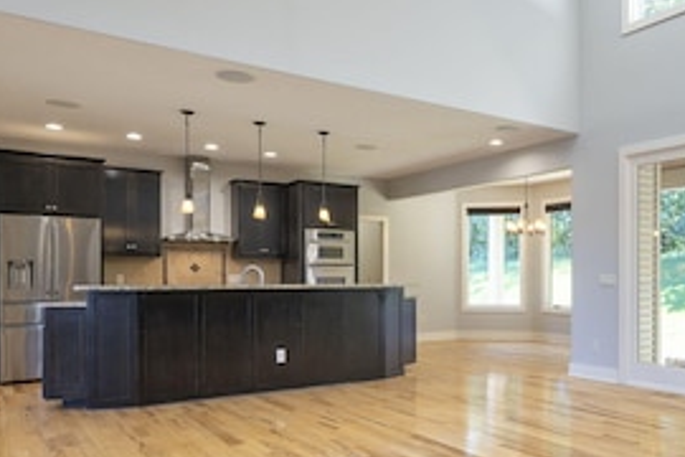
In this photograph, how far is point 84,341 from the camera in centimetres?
582

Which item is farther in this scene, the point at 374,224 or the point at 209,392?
the point at 374,224

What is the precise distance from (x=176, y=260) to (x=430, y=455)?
627cm

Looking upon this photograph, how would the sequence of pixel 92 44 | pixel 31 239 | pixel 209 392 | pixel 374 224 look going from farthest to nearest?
pixel 374 224, pixel 31 239, pixel 209 392, pixel 92 44

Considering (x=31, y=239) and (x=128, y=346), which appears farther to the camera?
(x=31, y=239)

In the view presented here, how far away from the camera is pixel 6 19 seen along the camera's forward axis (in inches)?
183

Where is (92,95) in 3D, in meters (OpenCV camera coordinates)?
(-2.08, -1.11, 6.40)

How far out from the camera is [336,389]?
634cm

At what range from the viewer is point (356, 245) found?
390 inches

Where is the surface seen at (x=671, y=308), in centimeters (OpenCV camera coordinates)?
(317, 76, 554)

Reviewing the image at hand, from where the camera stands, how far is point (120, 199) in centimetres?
858

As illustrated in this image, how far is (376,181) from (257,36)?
5884mm

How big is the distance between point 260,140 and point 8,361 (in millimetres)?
3601

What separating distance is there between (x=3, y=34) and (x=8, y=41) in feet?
0.47

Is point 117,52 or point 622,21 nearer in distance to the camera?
point 117,52

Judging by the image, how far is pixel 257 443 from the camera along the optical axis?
421 centimetres

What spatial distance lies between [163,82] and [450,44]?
249 centimetres

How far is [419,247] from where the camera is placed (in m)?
11.3

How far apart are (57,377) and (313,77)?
3.47m

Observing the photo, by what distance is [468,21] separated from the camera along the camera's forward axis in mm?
6167

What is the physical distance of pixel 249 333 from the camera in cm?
629

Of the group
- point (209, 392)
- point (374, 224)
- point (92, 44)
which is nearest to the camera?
point (92, 44)

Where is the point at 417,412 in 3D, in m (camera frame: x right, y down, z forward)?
(0.64, 1.51, 4.99)
